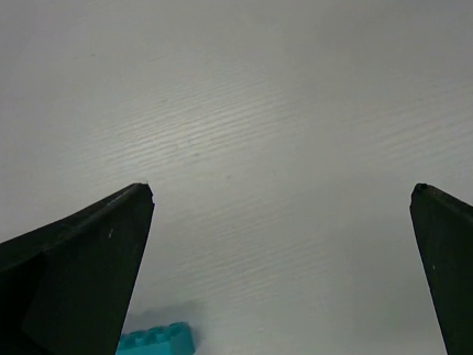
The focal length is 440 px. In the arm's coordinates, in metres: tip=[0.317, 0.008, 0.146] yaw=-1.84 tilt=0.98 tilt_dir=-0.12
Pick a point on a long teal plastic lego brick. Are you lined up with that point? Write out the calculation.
Long teal plastic lego brick: at (158, 350)
Going straight down, the gripper lands at: (329, 187)
Offset right in the image ~ -0.108 m
Offset up in the image ~ -0.102 m
Image right, in the arm's axes = (cos(yaw), sin(yaw)) = (cos(-1.84), sin(-1.84)) = (-0.266, -0.964)
Image up, in the arm's axes = (-sin(yaw), cos(yaw)) = (0.964, -0.266)
Move = offset right * image right + offset up * image up = -0.108 * (-0.266, -0.964) + (-0.102) * (0.964, -0.266) = (-0.070, 0.131) m
Goal = tip + move = (0.317, 0.008) + (-0.070, 0.131) = (0.247, 0.139) m
Distance to move = sqrt((-0.070)**2 + 0.131**2) = 0.149 m
Lined up (within 0.02 m)? 0.149 >= 0.02, so no
